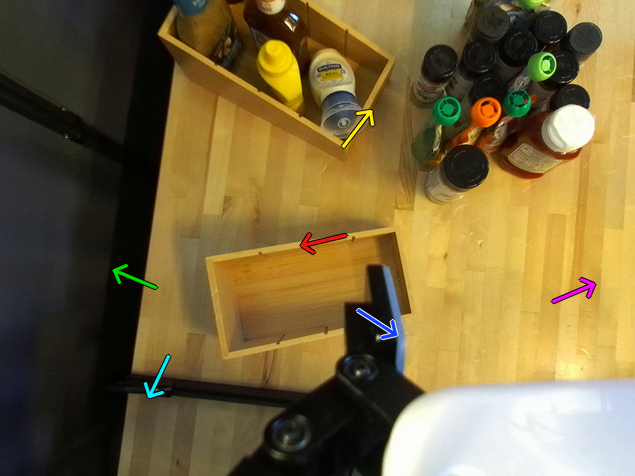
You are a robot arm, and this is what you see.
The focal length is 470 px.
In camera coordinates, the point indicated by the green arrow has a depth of 34.3 inches.
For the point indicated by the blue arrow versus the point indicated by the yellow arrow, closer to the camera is the point indicated by the blue arrow.
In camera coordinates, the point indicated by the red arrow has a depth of 23.4 inches.
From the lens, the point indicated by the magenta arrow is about 26.3 inches away.
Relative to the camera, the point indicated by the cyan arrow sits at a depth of 26.4 inches.
